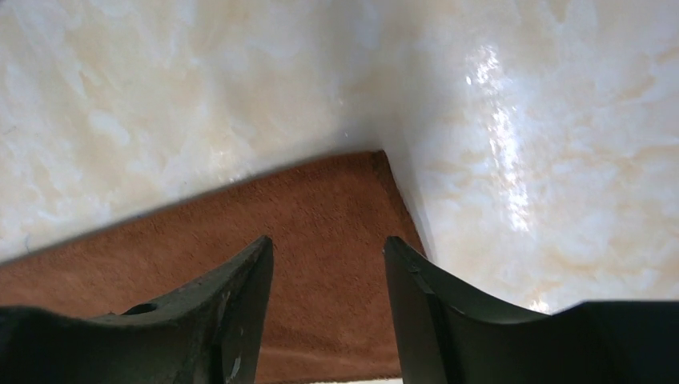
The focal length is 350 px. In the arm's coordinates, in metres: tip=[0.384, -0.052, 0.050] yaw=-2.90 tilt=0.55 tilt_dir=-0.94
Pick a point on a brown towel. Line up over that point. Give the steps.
Brown towel: pixel (326, 206)
Going straight down, the gripper lands at: (347, 210)
Gap right in the picture ≈ -0.011 m
Gap up in the picture ≈ 0.002 m
Picture right, in the arm's axes = (cos(yaw), sin(yaw)) = (cos(-2.90), sin(-2.90)) = (-0.971, -0.239)
Picture up, in the arm's axes = (-sin(yaw), cos(yaw)) = (0.239, -0.971)
Move = gap right * picture right + gap up * picture up = -0.011 * (-0.971, -0.239) + 0.002 * (0.239, -0.971) = (0.011, 0.001) m
Goal = tip + move = (0.384, -0.052) + (0.011, 0.001) = (0.395, -0.051) m
Length of the move = sqrt(0.011^2 + 0.001^2) = 0.011 m
Lined up before the move (within 0.02 m)? 0.011 < 0.02, so yes
